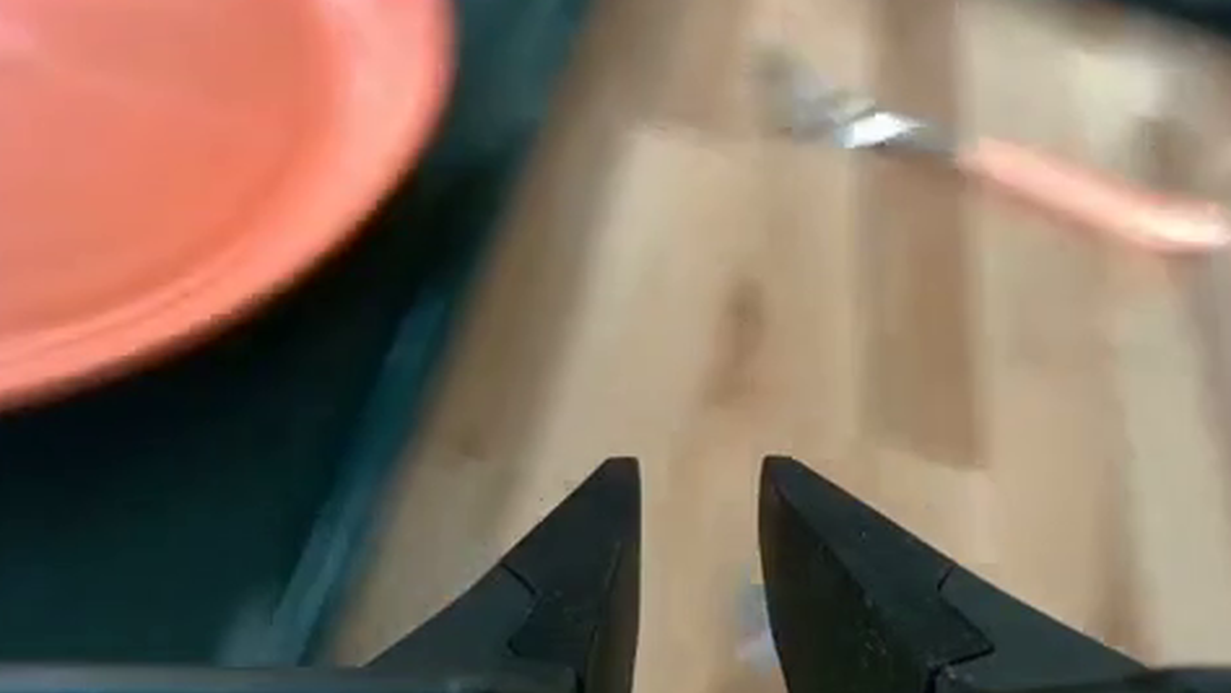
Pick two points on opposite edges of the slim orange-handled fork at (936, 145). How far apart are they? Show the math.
Actual size ≈ 19.9 cm
Edge pixels: (767, 87), (1226, 245)
Size in pixels = √((1226 - 767)² + (245 - 87)²) = 485 px
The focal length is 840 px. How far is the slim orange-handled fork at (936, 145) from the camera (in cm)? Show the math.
Distance from the camera = focal length × actual size / size in pixels = 840 × 19.9 / 485 = 34.5 cm
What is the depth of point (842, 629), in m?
0.075
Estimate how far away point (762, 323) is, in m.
0.263
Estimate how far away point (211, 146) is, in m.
0.238
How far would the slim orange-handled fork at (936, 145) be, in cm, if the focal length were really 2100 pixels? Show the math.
Distance from the camera = focal length × actual size / size in pixels = 2100 × 19.9 / 485 = 86.2 cm
